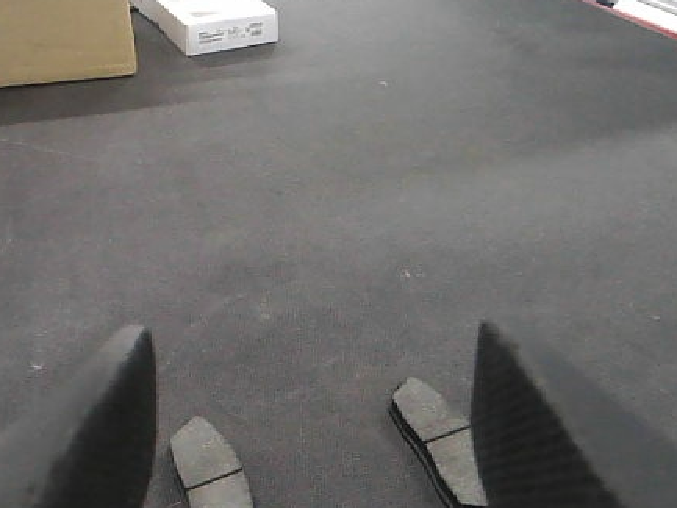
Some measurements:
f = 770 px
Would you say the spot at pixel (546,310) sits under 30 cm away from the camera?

No.

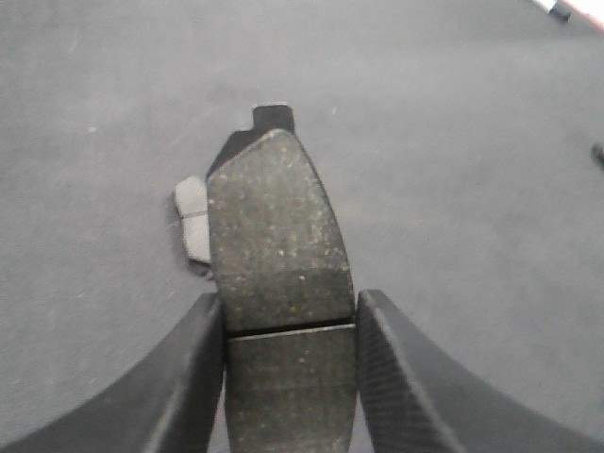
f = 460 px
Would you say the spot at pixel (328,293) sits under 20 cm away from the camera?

Yes.

